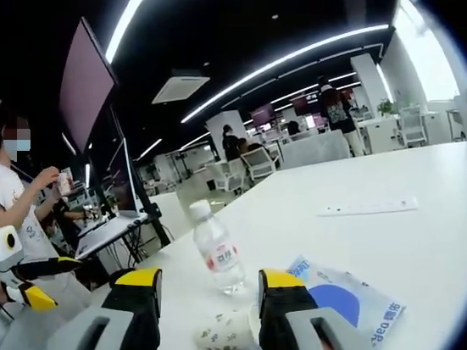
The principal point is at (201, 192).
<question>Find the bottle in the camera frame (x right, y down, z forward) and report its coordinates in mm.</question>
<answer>11, 83, 265</answer>
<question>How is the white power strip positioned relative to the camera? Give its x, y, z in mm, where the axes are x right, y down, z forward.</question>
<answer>347, 47, 376</answer>
